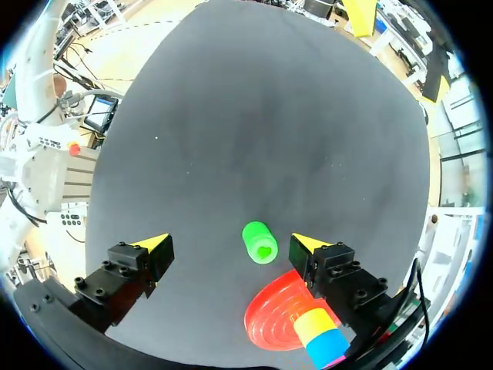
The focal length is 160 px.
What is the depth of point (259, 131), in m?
0.17
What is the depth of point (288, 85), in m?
0.17
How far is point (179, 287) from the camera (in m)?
0.16
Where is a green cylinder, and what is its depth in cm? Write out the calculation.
Pixel: (259, 243)
Edge pixels: (246, 249), (272, 235)
Apparent span = sqrt((272 - 246)^2 + (249 - 235)^2) = 30 px
Actual span ≈ 2.2 cm
Depth = focal length * actual span / apparent span = 160 * 2.2 / 30 = 11.7 cm
